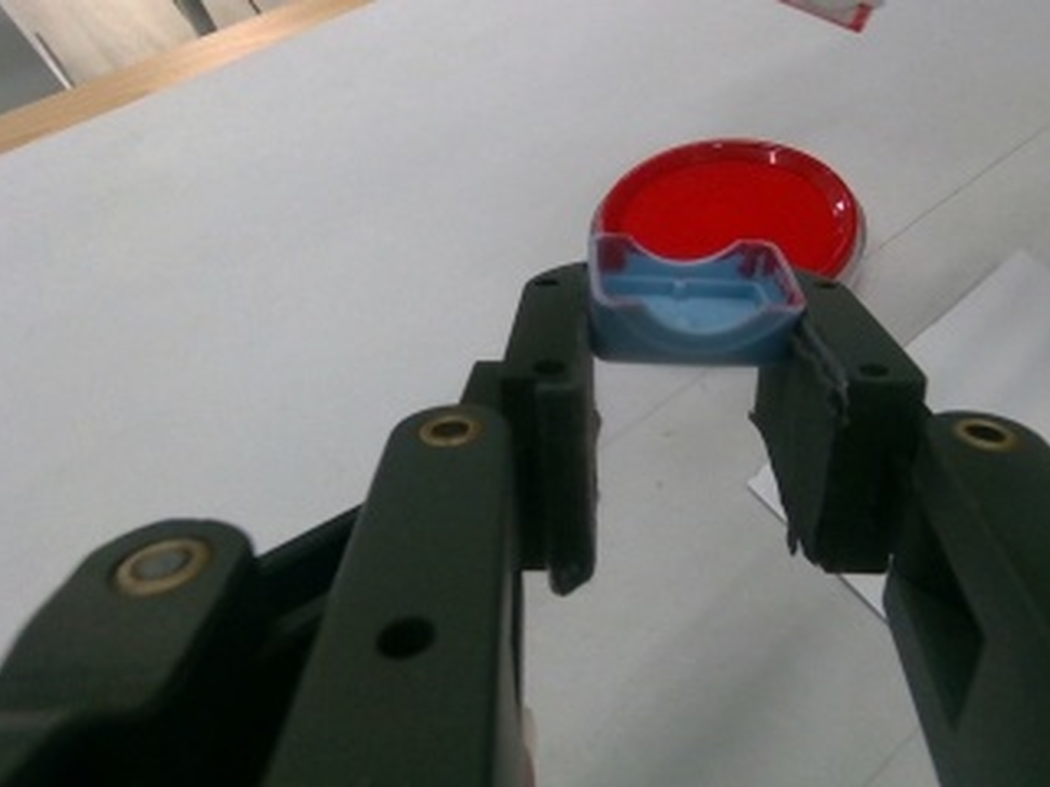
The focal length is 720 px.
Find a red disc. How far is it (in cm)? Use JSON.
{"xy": [720, 191], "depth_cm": 22.0}
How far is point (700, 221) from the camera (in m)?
0.212
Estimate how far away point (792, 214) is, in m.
0.210
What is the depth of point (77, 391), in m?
0.211
